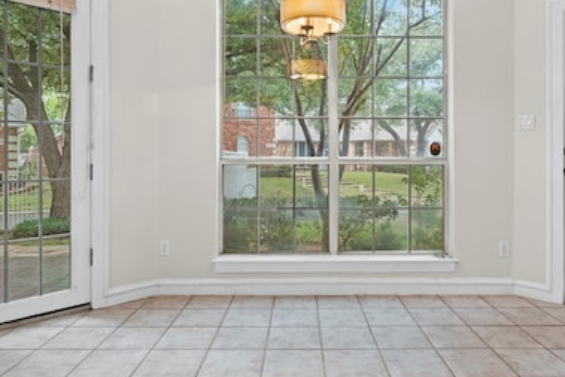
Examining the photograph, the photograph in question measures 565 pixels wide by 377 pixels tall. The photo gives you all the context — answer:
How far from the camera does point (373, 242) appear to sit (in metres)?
3.76

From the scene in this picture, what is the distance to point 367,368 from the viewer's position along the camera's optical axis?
7.96 ft

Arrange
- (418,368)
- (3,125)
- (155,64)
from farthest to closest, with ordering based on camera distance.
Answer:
(155,64)
(3,125)
(418,368)

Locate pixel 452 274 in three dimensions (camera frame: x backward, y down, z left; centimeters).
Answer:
(-365, 68, -135)

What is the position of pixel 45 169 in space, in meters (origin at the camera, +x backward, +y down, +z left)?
(-3.18, -0.14, 1.59)

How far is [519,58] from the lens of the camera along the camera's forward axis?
3.46 metres

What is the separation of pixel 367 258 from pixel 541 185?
143 cm

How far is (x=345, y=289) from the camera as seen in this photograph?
368 centimetres

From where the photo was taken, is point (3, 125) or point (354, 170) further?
point (354, 170)

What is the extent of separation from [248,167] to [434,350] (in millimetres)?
1920

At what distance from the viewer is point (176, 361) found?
2557 millimetres

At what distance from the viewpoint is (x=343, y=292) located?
12.1 feet

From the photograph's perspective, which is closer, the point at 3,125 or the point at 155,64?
the point at 3,125

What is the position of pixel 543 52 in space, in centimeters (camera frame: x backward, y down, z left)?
(-333, -102, -197)

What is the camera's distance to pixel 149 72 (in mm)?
3552

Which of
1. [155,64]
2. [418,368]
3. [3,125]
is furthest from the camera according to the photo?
[155,64]

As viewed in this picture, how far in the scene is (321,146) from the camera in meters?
3.74

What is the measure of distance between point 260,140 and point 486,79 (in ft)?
6.11

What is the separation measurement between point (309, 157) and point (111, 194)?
5.00 feet

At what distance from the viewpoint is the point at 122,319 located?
10.5ft

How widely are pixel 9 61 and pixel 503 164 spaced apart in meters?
3.59

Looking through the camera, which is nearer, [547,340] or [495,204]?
[547,340]

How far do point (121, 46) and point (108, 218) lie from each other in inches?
49.6
